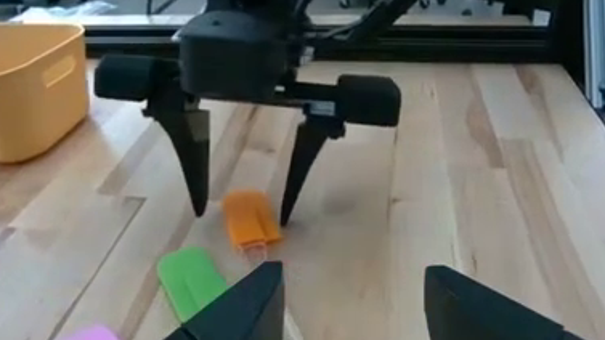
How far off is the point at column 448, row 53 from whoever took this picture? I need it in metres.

0.577m.

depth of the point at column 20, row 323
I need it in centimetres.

28.4cm.

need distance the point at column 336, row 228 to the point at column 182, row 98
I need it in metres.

0.129m.

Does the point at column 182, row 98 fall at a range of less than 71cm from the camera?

Yes.

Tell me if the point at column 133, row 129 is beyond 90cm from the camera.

No.

